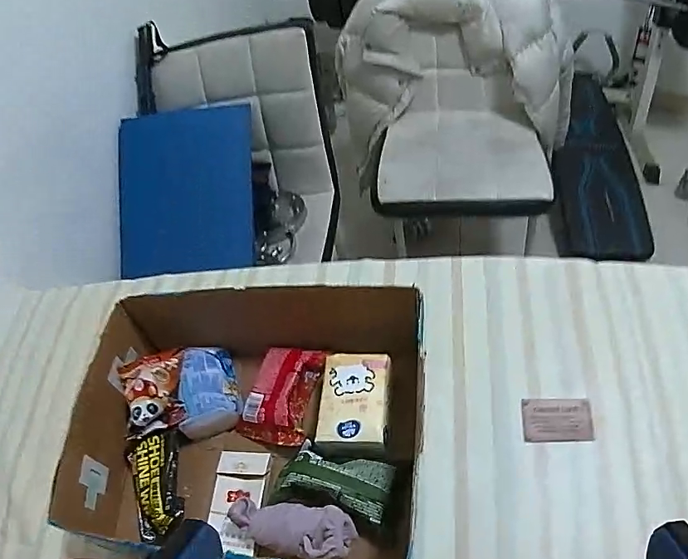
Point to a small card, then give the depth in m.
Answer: (559, 421), 0.476 metres
